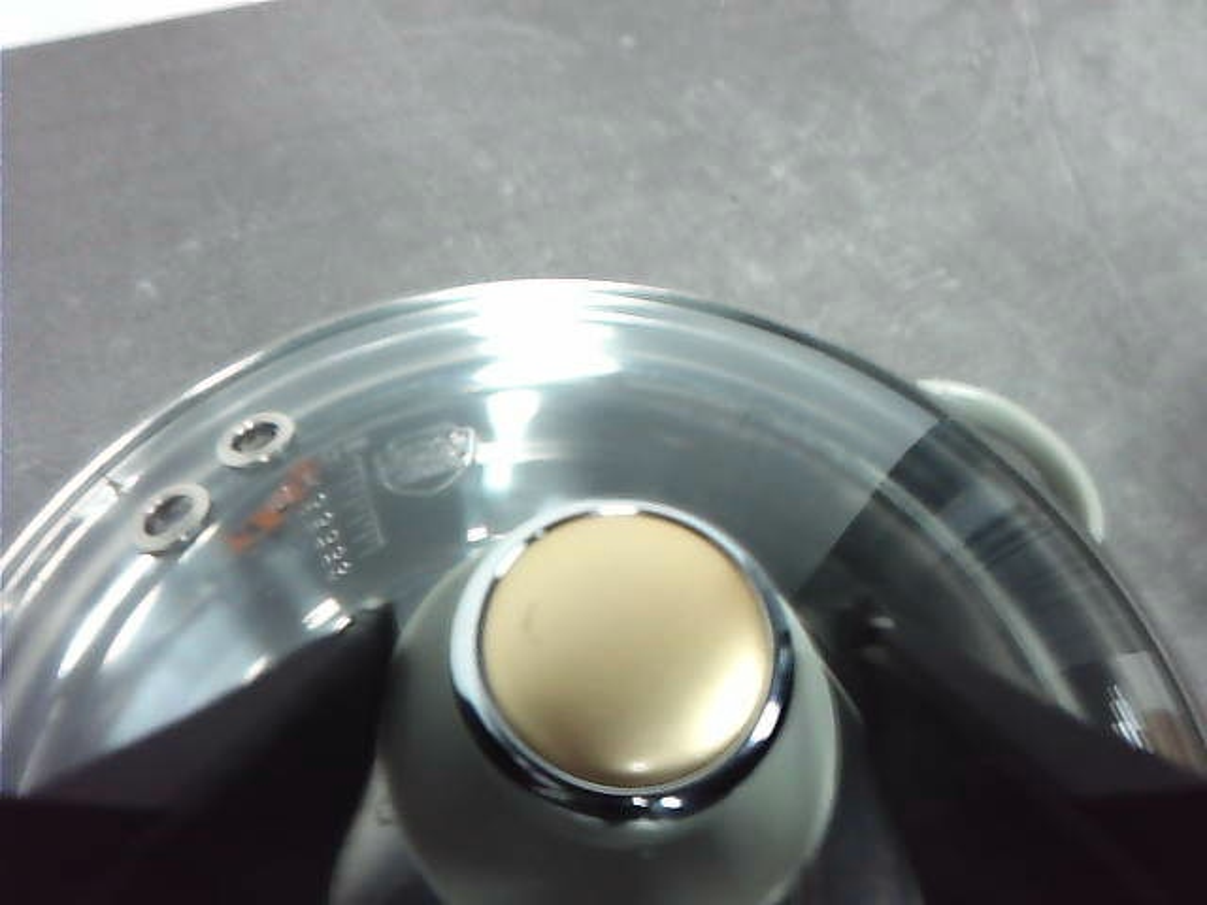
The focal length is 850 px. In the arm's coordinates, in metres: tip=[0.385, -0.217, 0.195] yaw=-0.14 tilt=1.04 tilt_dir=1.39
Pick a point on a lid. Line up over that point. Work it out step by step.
Lid: pixel (566, 406)
Where the gripper would land: (617, 626)
Error right in the picture ≈ -0.011 m
Error up in the picture ≈ 0.083 m
Picture right, in the arm's axes = (cos(yaw), sin(yaw)) = (cos(-0.14), sin(-0.14)) = (0.990, -0.140)
Picture up, in the arm's axes = (-sin(yaw), cos(yaw)) = (0.140, 0.990)
Move = error right × picture right + error up × picture up = -0.011 × (0.990, -0.140) + 0.083 × (0.140, 0.990) = (0.001, 0.084) m
Target = tip + move = (0.385, -0.217) + (0.001, 0.084) = (0.386, -0.133) m
Length of the move = √(0.001² + 0.084²) = 0.084 m
Lined up to begin with (within 0.02 m)? 0.084 ≥ 0.02, so no
